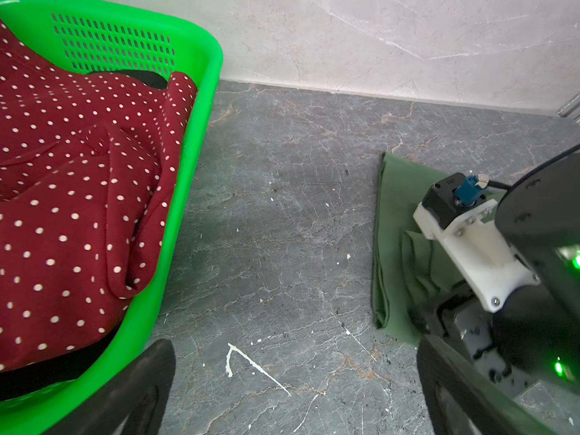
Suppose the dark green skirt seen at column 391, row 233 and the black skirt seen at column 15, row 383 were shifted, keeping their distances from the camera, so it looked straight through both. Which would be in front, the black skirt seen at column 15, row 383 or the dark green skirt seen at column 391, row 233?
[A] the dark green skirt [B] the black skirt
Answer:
[B] the black skirt
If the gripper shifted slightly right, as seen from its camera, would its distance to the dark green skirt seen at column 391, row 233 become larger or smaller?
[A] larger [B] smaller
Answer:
[B] smaller
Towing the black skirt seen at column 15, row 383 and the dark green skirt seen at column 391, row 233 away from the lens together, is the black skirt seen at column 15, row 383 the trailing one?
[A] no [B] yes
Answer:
[B] yes
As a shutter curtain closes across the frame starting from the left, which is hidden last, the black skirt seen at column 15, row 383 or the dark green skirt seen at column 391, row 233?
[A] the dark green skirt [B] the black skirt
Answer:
[A] the dark green skirt
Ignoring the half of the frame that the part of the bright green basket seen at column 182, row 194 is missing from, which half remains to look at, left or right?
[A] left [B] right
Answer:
[A] left
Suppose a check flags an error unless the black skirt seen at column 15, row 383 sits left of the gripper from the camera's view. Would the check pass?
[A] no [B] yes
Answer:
[B] yes
